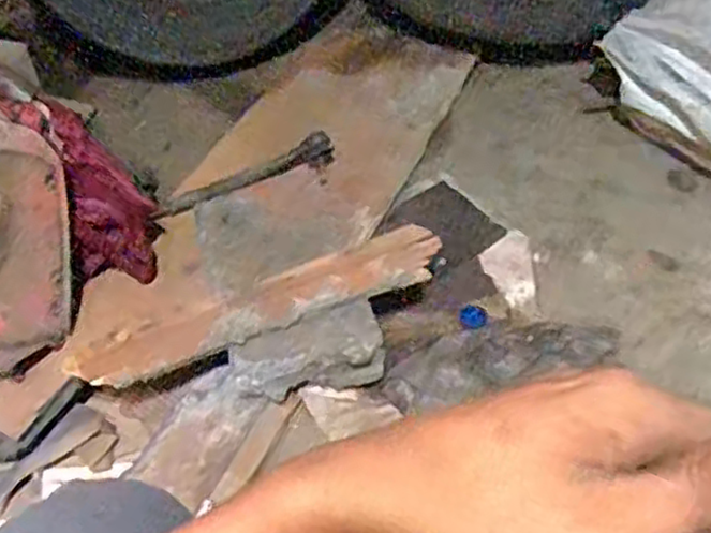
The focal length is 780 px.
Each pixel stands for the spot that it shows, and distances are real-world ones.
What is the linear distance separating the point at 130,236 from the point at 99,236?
0.158ft

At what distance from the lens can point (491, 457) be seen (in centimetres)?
22.3

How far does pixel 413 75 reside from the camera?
4.000 ft

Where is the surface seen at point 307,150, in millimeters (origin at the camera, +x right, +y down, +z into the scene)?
(-67, -160, 1066)

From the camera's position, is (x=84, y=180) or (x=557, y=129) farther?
(x=557, y=129)

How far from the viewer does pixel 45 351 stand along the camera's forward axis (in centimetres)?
85.1

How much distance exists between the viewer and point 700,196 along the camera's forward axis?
1.066 meters

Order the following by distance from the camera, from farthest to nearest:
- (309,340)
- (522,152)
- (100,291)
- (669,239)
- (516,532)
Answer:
(522,152) > (669,239) > (100,291) > (309,340) > (516,532)

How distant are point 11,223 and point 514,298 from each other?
600mm

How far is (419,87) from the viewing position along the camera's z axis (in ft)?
3.951

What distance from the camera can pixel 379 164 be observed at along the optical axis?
1.088m

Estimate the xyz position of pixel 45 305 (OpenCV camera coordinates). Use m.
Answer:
(-0.350, 0.044, 0.853)

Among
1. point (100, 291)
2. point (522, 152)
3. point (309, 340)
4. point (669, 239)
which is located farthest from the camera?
point (522, 152)

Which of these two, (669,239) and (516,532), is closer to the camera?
(516,532)

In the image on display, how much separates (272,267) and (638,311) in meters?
0.448

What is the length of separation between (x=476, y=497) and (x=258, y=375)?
0.607 m

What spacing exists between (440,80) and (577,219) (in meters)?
0.319

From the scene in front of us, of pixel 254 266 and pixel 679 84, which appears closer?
pixel 254 266

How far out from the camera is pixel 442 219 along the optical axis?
3.415 feet

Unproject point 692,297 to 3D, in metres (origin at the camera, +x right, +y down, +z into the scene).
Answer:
(0.401, 0.037, 0.969)

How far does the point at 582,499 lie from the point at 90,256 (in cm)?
77.6

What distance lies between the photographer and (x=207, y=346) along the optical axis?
0.806m

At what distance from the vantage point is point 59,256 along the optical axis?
861 mm
